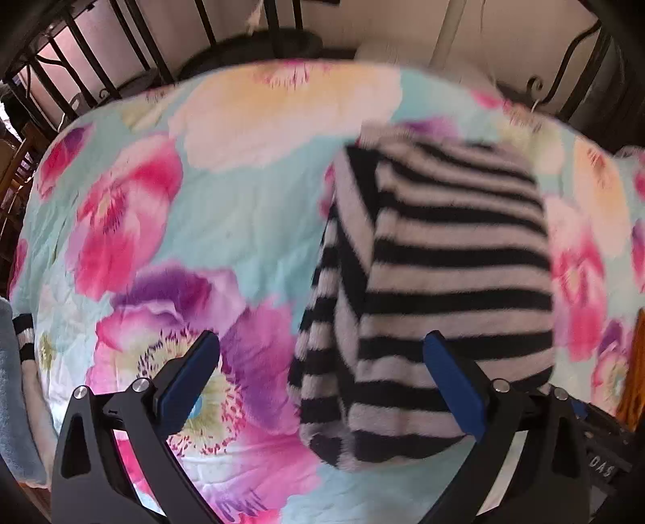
the spot at pixel <356, 412>-the spot at pixel <226, 152> closer to camera - the spot at pixel <356, 412>
the spot at pixel <364, 263> distance to camera - 5.1 inches
distance from the spot at pixel <174, 150> to the spot at pixel <136, 259> - 4.6 inches
